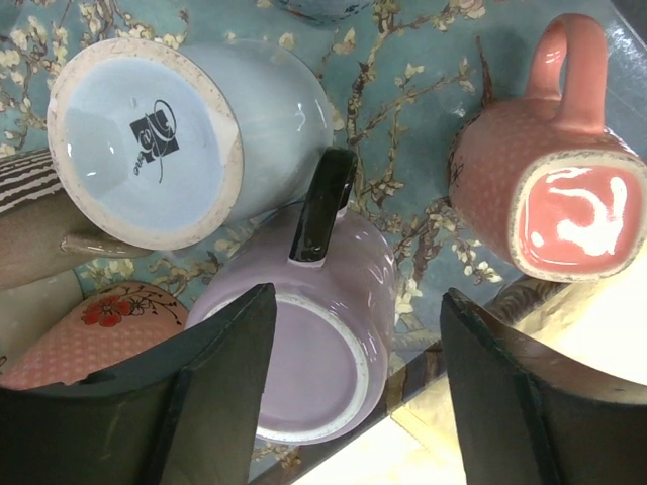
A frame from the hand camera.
To separate the lilac mug at 318,252 from the striped brown mug at 5,232 by inserting the gripper between them, on which side of the striped brown mug at 5,232 does it enter in the image, right or left?
right
Which way should the camera pan to bring the striped brown mug at 5,232 to the middle of the frame: right or left?
left
